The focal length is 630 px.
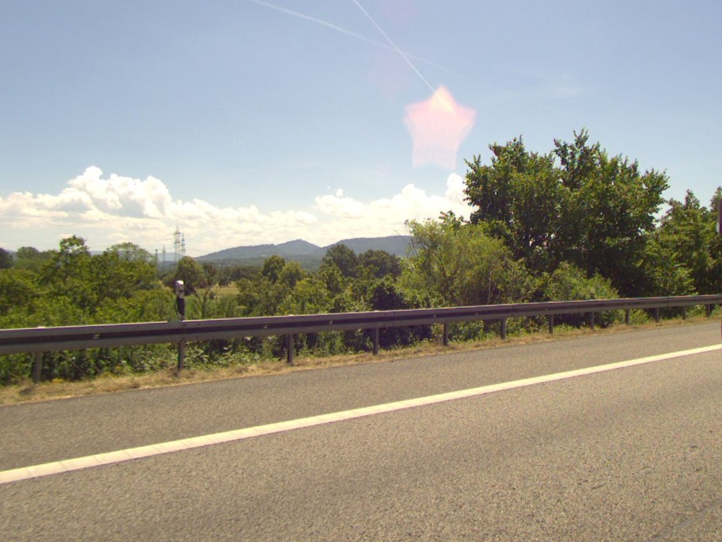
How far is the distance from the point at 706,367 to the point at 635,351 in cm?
203

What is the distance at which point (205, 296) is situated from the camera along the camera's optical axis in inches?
563

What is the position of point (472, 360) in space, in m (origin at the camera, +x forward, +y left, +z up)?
(10.81, -1.92, -1.47)

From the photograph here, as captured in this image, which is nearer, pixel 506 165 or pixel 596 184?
pixel 506 165

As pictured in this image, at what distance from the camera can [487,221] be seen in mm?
26448

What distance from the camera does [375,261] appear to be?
18810mm

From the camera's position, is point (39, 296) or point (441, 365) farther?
point (39, 296)

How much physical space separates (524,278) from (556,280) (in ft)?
3.92

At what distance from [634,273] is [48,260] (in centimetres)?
2392

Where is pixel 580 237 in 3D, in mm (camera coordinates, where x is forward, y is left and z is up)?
(28465, -9986, 1456)

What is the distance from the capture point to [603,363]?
10.2 m

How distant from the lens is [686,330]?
15.9m

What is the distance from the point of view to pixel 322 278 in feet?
57.4

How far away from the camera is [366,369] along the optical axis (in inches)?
380

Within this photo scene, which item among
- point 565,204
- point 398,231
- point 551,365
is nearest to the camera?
point 551,365

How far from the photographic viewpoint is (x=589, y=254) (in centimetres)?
2763

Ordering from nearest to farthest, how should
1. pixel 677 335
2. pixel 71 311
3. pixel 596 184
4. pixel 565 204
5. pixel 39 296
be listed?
pixel 71 311 → pixel 39 296 → pixel 677 335 → pixel 565 204 → pixel 596 184

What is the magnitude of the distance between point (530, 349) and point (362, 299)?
257 inches

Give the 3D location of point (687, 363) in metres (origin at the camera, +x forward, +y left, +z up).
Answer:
(10.23, -5.35, -1.47)

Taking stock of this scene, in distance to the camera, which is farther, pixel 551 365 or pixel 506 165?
pixel 506 165

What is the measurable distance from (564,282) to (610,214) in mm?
7163

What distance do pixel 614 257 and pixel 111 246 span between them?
21209mm

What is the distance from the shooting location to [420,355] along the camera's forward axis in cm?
1133
